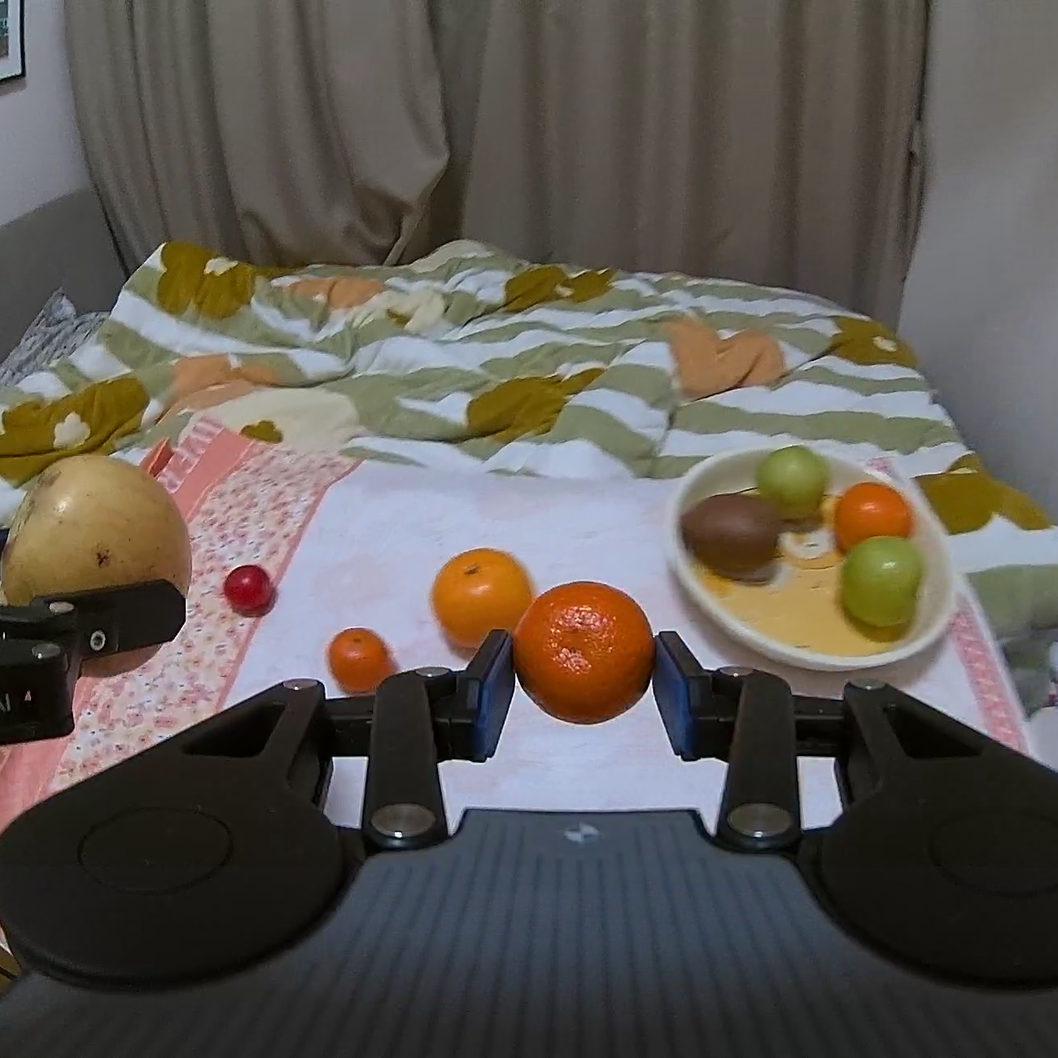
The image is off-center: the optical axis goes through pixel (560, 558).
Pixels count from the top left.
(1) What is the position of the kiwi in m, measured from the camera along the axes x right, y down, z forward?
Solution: (0.094, 0.019, 0.367)
